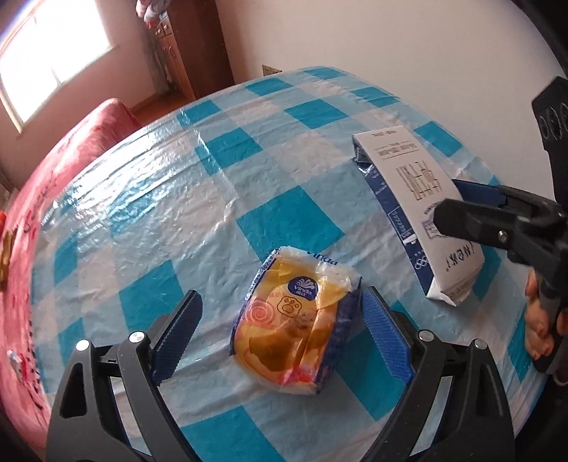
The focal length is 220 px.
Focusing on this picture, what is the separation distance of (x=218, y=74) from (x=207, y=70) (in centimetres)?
8.6

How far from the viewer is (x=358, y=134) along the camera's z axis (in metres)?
0.15

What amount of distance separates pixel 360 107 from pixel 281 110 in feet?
0.33

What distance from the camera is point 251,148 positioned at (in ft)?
0.65

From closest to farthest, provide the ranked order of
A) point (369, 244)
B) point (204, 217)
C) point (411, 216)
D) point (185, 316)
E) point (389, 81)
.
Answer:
point (185, 316)
point (411, 216)
point (369, 244)
point (204, 217)
point (389, 81)

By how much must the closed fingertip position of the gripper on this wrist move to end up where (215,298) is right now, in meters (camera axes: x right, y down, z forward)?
(-0.041, 0.007, -0.001)

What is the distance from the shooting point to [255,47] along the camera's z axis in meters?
0.81

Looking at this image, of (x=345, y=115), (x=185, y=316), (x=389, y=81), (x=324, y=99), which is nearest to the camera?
(x=185, y=316)

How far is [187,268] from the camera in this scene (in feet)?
0.46

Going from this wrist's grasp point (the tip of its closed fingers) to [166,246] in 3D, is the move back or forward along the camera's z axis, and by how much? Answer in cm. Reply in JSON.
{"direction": "forward", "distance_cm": 2.1}

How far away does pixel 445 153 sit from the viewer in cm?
18.4

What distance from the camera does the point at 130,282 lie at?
0.14 meters

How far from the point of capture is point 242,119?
0.23 metres

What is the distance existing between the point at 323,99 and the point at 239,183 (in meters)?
0.18

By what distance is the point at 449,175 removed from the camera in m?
0.17

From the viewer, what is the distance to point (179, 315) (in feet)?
0.28

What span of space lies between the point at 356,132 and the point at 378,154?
0.267 feet

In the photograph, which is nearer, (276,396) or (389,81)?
(276,396)

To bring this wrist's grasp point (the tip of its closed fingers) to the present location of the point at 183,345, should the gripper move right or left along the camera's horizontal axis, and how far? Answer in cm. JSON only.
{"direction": "left", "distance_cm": 4.3}

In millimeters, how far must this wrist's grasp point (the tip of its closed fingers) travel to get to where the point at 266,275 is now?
16

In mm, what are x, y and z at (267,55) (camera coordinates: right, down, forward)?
(-62, -849, 793)

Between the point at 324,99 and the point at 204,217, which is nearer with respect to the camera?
the point at 204,217

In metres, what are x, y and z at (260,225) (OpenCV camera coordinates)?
(-0.014, -0.004, 0.154)

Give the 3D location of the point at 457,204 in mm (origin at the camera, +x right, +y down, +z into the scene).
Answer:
(85, -13, 79)

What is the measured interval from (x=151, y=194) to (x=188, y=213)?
57 millimetres

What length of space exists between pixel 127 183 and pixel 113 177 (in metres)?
0.04
